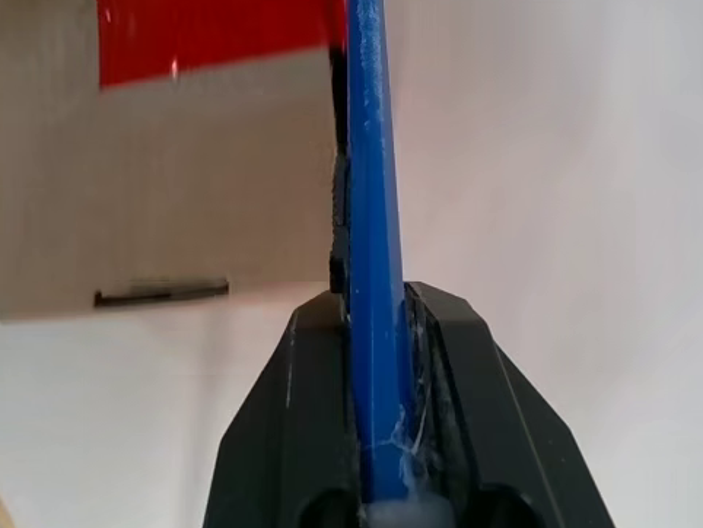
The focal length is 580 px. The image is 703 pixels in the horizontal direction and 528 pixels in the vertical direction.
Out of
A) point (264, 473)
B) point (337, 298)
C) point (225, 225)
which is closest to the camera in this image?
point (264, 473)

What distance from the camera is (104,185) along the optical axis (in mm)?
132

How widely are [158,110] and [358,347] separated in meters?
0.090

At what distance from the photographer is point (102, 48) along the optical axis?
135 millimetres

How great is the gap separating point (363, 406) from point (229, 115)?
84mm

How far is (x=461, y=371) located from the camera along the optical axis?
6.7 cm

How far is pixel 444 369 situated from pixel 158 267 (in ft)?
0.268

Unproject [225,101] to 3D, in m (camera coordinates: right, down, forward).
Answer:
(-0.028, -0.036, 0.127)

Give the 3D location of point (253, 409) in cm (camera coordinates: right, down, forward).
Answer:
(-1.1, 1.6, 6.5)

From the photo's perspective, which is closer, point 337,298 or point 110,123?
point 337,298

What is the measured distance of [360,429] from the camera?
2.50 inches

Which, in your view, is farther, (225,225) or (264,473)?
(225,225)

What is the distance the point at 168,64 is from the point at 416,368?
98 millimetres

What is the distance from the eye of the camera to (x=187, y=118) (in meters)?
0.129

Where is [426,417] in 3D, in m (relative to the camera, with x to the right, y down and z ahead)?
(0.009, 0.018, 0.067)

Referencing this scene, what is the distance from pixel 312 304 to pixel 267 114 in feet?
0.192

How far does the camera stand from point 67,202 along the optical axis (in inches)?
5.26

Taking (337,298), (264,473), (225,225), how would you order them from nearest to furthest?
(264,473), (337,298), (225,225)

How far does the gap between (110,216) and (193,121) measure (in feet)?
0.095

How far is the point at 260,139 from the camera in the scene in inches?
4.91

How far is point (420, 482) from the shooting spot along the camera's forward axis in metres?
0.062

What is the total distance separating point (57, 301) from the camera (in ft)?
0.437

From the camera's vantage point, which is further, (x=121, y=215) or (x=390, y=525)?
(x=121, y=215)
